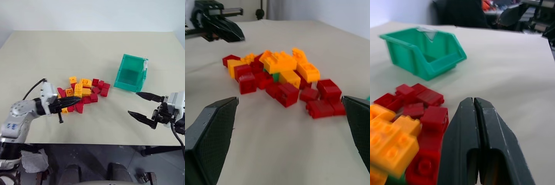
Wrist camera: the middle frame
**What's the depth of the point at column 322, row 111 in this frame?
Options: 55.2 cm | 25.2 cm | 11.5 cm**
25.2 cm

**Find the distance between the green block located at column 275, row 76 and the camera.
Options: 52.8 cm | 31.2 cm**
31.2 cm

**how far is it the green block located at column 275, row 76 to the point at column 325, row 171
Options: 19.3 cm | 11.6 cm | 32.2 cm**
19.3 cm

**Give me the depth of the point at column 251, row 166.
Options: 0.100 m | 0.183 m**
0.183 m

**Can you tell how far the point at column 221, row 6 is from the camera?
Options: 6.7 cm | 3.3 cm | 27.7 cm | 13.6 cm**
27.7 cm

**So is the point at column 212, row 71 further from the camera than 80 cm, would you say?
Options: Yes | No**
No

